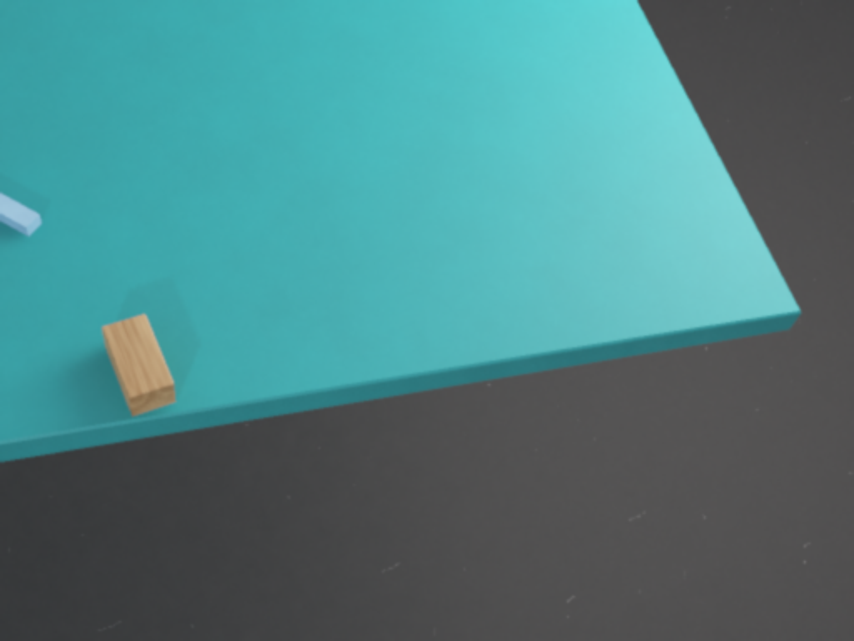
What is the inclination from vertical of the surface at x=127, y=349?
90 deg
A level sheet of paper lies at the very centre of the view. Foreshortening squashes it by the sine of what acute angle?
55 deg
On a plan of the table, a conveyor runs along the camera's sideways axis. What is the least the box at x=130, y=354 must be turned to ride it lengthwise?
64 deg
